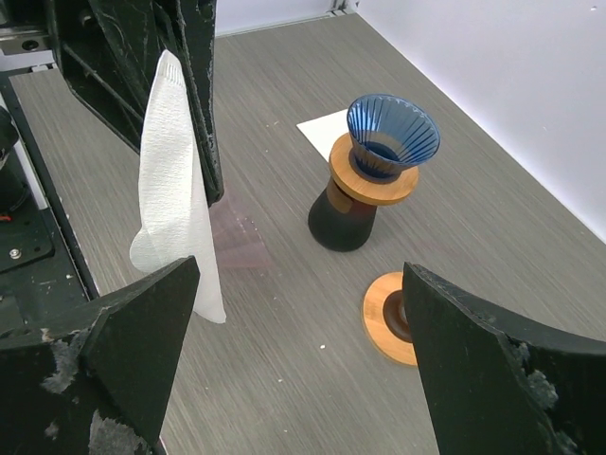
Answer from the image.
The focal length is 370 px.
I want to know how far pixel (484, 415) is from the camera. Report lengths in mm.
82mm
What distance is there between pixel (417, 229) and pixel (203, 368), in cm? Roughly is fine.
35cm
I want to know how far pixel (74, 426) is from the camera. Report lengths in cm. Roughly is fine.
7cm
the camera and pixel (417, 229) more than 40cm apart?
yes
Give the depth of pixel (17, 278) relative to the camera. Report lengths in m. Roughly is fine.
0.40m
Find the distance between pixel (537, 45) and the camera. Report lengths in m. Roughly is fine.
0.60m
